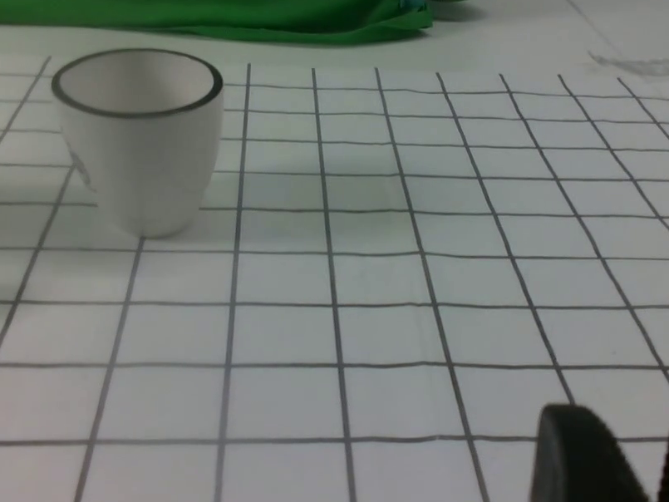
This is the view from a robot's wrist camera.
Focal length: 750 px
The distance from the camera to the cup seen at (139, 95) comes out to 38.2cm.
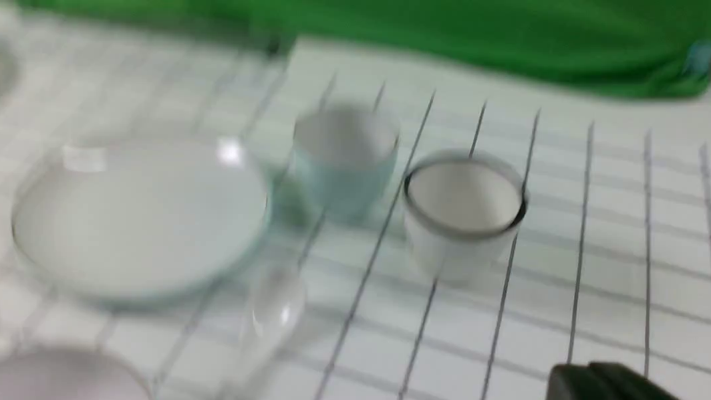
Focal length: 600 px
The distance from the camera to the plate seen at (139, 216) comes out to 44.2cm.
